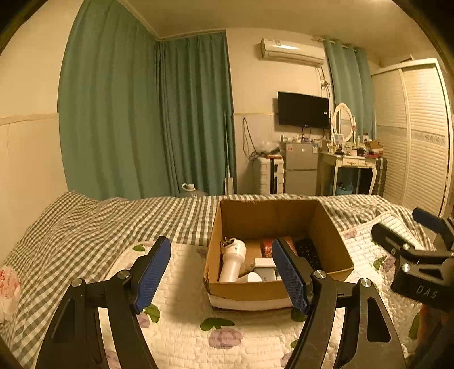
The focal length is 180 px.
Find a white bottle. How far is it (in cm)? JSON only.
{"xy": [233, 260], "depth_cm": 30.6}
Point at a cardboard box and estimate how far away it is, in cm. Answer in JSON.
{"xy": [326, 227], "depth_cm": 28.6}
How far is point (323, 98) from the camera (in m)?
1.736
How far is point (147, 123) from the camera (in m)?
1.679
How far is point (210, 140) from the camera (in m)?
2.164
